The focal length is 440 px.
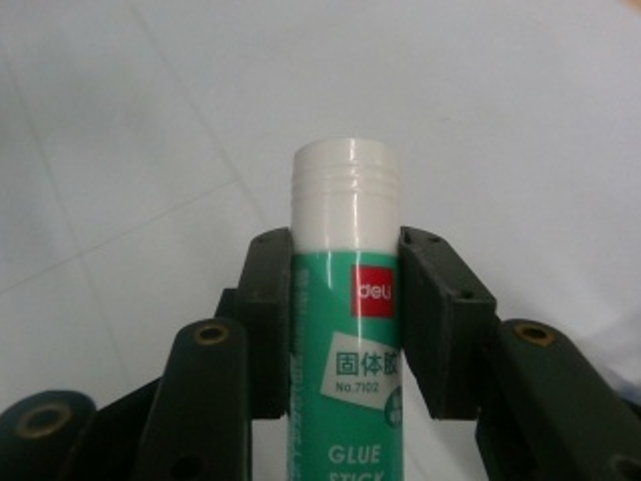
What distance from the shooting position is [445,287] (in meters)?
0.073

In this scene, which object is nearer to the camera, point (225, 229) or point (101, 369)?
point (101, 369)

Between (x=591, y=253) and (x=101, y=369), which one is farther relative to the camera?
(x=591, y=253)

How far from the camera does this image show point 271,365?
7.3 centimetres

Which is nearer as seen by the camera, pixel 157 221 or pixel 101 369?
pixel 101 369

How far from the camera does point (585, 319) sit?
20.7 cm

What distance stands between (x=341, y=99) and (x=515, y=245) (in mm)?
133

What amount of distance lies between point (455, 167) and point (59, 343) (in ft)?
0.734

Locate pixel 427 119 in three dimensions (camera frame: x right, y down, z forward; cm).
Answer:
(6.4, -7.3, 26.4)

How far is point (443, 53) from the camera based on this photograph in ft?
0.952

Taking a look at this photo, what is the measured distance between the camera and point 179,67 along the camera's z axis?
0.931 ft

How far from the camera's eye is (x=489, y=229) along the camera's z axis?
229mm

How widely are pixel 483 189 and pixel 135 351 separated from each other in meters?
0.197

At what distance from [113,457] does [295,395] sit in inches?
1.26

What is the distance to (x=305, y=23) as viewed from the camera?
11.92 inches

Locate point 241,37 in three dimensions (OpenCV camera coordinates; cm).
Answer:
(-5.5, -14.0, 29.7)

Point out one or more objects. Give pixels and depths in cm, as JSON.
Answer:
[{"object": "white table", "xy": [533, 121], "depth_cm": 26.4}, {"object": "glue stick", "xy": [347, 301], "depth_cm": 8.3}]

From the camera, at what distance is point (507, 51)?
290mm
